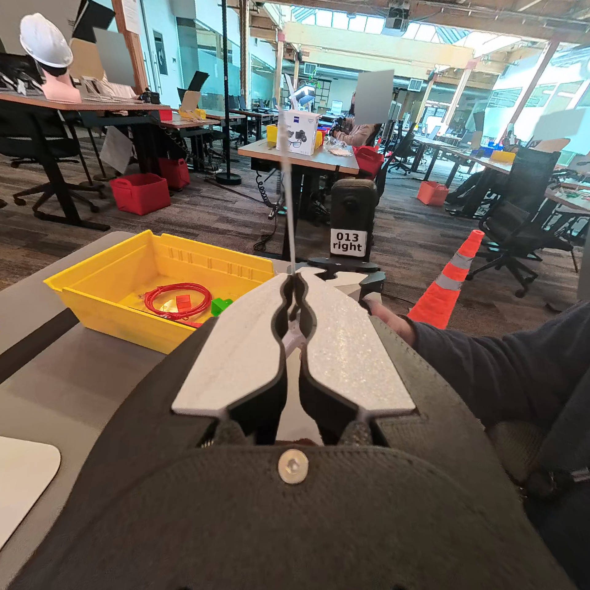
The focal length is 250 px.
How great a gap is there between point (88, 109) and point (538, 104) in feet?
23.930

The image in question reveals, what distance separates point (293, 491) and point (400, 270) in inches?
92.05

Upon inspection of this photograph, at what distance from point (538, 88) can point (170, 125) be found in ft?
22.567

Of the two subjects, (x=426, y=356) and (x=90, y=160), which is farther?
(x=90, y=160)

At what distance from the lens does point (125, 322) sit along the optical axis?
0.372 meters

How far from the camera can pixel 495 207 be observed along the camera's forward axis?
2.192 m

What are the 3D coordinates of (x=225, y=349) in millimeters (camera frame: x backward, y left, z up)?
(-80, 23, -18)

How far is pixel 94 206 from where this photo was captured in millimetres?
2278

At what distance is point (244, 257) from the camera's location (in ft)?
1.618

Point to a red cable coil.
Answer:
[177,300]

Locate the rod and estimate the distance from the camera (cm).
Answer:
(289,198), 15.9 cm

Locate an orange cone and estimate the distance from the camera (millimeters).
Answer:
(447,287), 1208 millimeters

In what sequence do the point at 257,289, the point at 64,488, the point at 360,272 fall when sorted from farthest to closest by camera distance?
the point at 64,488 > the point at 360,272 > the point at 257,289

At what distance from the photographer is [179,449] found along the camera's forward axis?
0.055 metres

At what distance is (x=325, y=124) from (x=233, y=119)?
63.94 inches

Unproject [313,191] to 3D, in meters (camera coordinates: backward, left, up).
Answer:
(-2.681, -0.201, 1.117)

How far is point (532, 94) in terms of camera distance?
492.7cm

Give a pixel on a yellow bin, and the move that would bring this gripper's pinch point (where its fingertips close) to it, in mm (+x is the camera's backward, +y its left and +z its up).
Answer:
(105, 287), offset (-309, 346, 3)

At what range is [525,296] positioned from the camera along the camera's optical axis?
6.827 ft

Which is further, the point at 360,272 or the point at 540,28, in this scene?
the point at 540,28

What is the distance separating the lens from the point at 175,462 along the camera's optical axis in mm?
50
